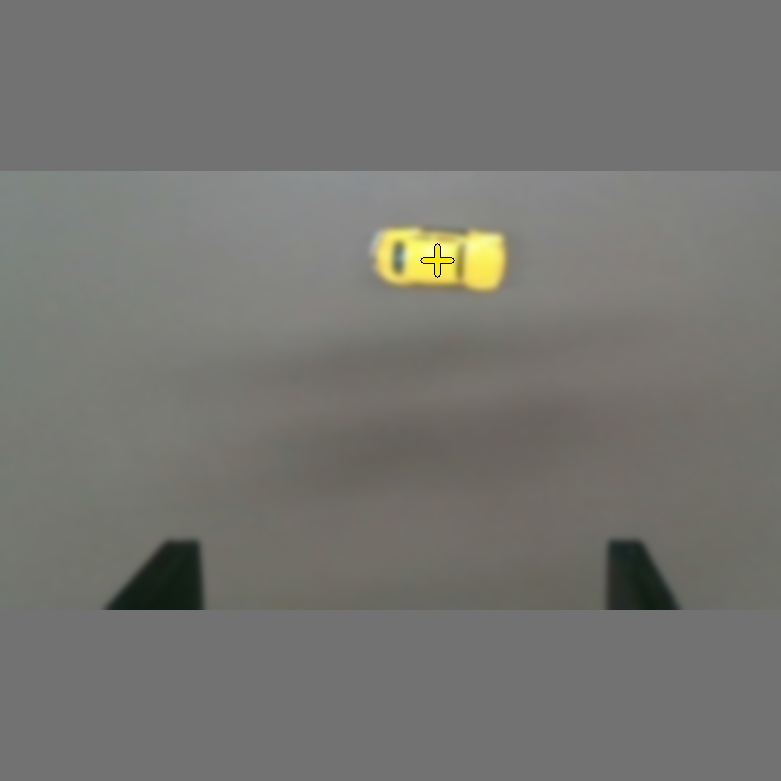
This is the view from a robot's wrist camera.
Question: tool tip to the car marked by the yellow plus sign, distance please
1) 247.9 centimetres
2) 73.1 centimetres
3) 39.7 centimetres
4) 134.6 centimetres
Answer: 3)

